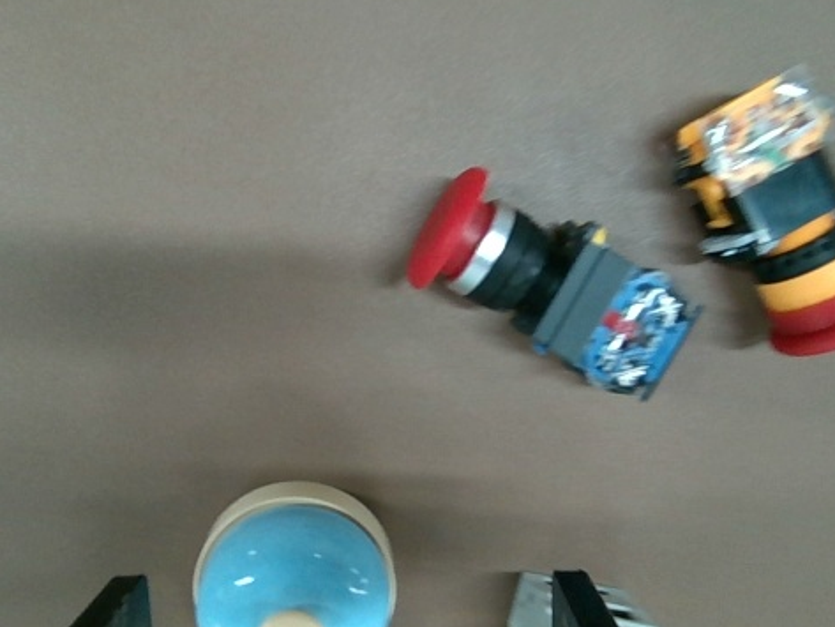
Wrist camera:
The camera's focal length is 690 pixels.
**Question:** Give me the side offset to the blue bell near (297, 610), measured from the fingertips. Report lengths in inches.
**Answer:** 0.6 inches to the left

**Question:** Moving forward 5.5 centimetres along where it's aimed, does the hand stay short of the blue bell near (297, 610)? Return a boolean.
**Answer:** false

